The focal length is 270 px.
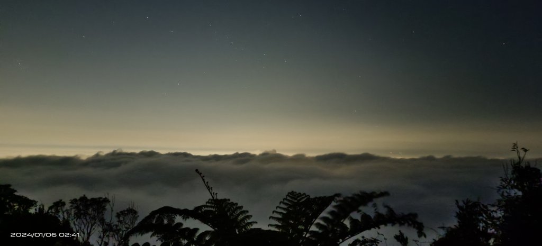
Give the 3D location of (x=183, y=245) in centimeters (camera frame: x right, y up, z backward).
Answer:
(-189, -265, -584)

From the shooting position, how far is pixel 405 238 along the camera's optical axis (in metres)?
6.09

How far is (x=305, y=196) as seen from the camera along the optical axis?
693cm

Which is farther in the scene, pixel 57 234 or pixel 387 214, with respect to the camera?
pixel 57 234

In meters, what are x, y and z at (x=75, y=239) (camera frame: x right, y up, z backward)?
(-5.73, -3.42, -7.91)

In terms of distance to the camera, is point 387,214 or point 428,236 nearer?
point 387,214

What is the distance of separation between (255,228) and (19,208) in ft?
36.9

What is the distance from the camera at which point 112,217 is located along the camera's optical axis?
2681 centimetres

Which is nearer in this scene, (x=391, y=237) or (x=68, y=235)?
(x=391, y=237)

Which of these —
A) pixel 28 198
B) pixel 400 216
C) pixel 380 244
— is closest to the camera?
pixel 400 216

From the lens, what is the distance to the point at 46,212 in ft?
34.0

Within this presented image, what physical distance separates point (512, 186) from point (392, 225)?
4.85 metres

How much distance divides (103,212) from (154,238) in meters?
22.3

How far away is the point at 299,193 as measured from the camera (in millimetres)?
7012

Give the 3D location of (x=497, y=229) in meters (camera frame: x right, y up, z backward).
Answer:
(5.38, -2.53, -6.40)

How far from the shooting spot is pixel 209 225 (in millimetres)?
6078

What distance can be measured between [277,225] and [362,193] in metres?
2.31

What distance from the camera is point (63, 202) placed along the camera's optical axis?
22609 mm

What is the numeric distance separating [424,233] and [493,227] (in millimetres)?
3688

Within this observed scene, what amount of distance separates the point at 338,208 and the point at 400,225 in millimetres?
1061

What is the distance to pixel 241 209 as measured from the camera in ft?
22.8

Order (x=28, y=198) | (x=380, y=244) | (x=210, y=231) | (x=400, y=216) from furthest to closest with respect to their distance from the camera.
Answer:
(x=28, y=198) > (x=380, y=244) > (x=210, y=231) > (x=400, y=216)

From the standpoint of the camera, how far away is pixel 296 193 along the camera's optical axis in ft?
23.3
